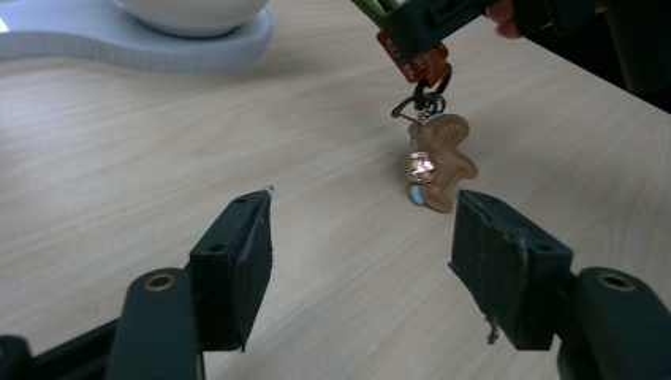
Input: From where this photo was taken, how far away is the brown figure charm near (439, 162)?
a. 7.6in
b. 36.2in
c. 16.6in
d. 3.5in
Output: a
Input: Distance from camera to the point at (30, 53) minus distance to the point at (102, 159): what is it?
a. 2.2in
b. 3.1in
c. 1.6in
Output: c
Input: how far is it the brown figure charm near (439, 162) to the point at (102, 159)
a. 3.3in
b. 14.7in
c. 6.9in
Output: c
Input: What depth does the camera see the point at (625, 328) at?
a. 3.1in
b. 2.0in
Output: b
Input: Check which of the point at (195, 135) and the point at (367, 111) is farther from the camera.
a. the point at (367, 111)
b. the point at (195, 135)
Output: a
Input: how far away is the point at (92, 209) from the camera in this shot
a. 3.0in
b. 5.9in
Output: b
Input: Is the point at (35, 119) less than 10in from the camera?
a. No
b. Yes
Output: b
